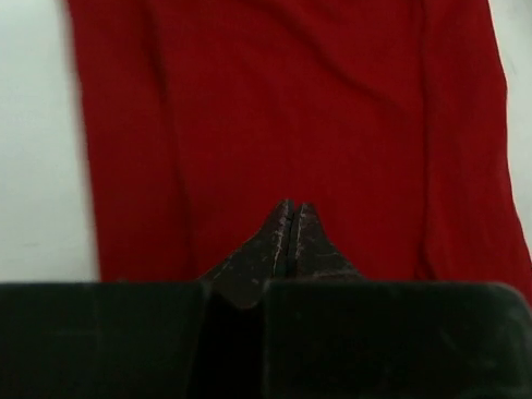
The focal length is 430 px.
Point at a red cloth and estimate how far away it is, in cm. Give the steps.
Position in the image: (310, 61)
Edges: (83, 101), (505, 101)
Size in pixels = 505 - 83 = 422 px
Physical size ≈ 24.7 cm
Depth = focal length * physical size / size in pixels = 430 * 24.7 / 422 = 25.2 cm
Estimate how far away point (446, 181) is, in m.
0.256
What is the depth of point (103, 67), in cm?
21.0
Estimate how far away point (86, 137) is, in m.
0.207
